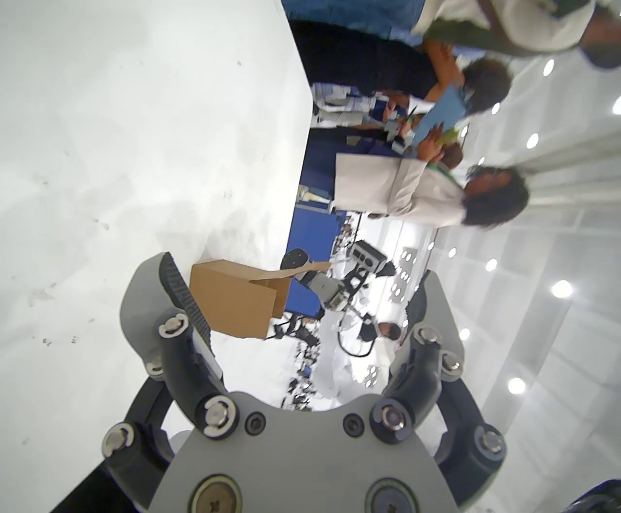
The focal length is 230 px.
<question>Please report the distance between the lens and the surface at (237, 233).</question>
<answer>40.4 cm</answer>
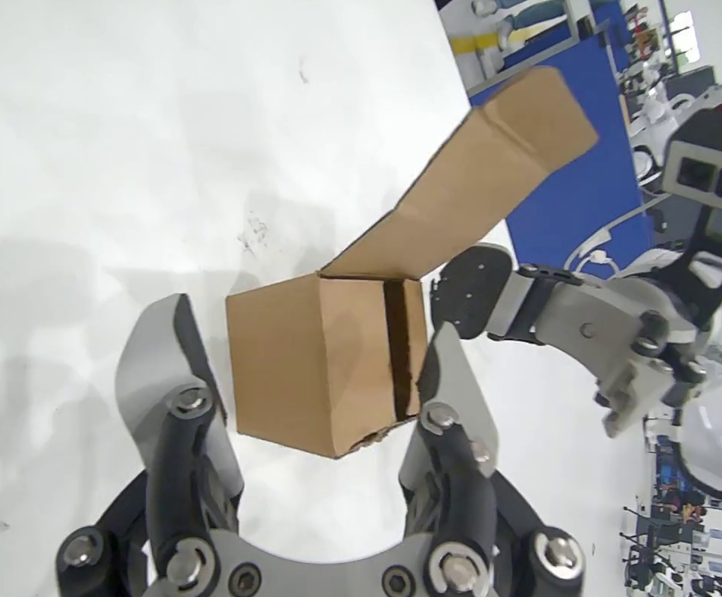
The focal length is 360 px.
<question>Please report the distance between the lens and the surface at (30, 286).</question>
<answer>13.4 cm</answer>
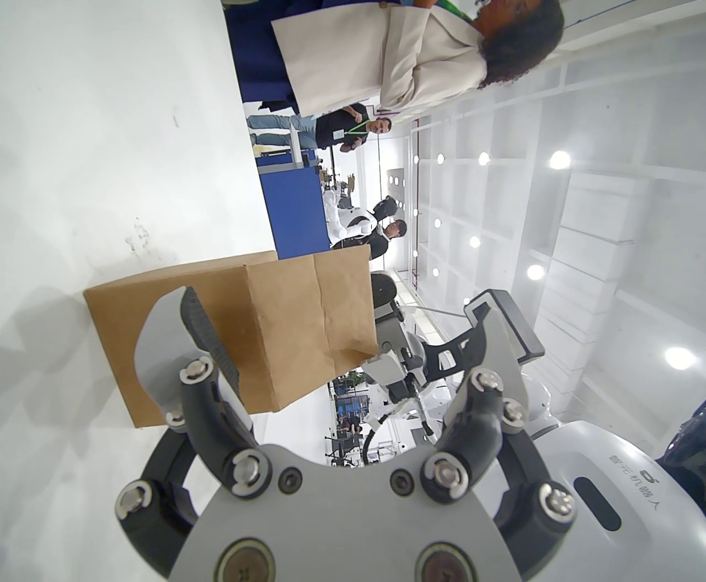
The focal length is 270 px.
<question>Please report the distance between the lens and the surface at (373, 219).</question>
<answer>245.4 cm</answer>
